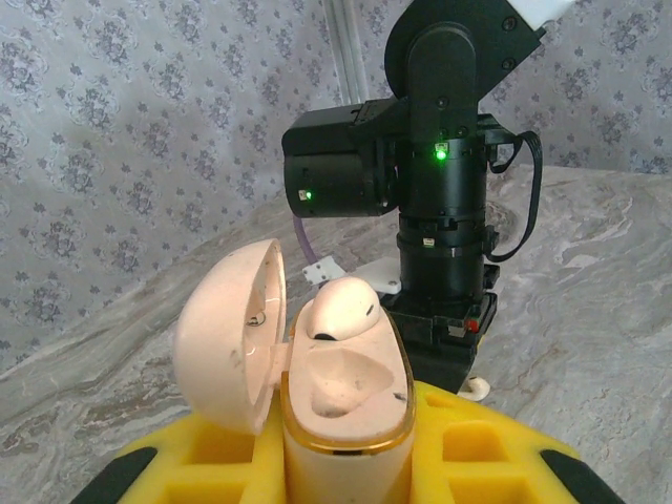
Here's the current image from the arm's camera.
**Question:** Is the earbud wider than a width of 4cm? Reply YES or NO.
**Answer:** NO

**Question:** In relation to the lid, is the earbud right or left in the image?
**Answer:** right

